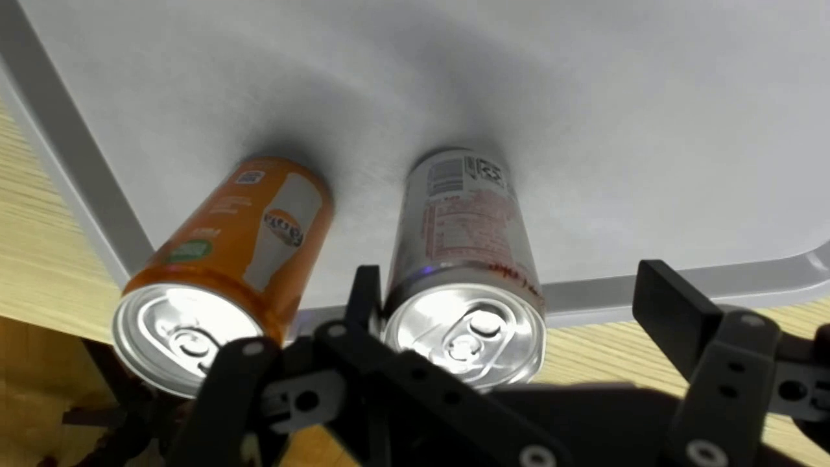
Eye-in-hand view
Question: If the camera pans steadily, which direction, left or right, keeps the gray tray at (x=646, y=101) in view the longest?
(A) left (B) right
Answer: B

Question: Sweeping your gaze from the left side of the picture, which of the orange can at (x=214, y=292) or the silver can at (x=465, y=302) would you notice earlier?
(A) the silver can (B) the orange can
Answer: B

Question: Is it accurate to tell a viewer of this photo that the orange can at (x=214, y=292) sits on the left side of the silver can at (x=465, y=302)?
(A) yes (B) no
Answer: A

